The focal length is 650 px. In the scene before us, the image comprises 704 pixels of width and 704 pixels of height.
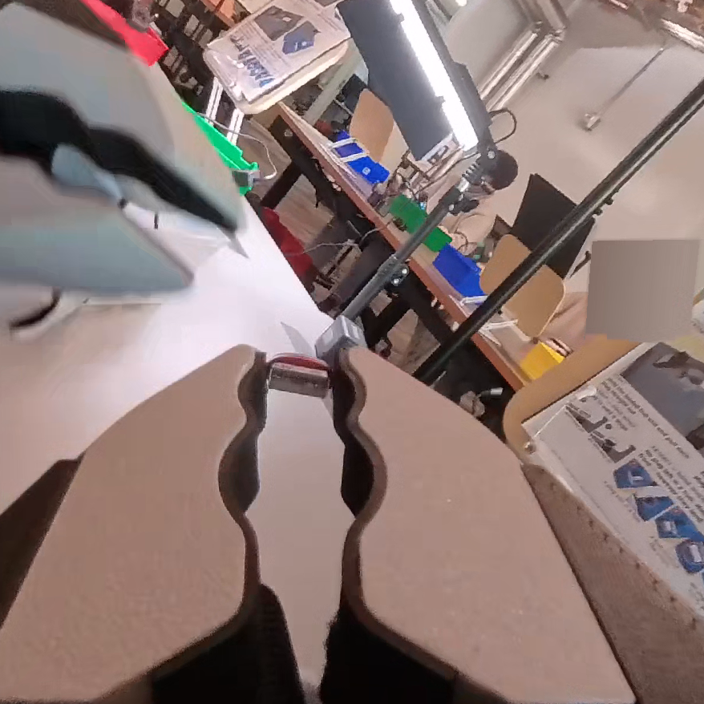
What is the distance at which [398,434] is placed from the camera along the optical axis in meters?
0.101

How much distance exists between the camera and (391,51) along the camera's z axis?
938 mm

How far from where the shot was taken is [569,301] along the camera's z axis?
2989 millimetres

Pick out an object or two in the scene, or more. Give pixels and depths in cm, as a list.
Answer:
- white table [66, 377]: 49.1 cm
- silver USB plug [296, 379]: 13.9 cm
- black stand pole [641, 159]: 176.6 cm

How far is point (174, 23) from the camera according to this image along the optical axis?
16.153 ft

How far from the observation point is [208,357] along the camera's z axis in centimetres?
68.5

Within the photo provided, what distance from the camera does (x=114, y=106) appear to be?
0.499ft

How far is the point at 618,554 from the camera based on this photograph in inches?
3.23
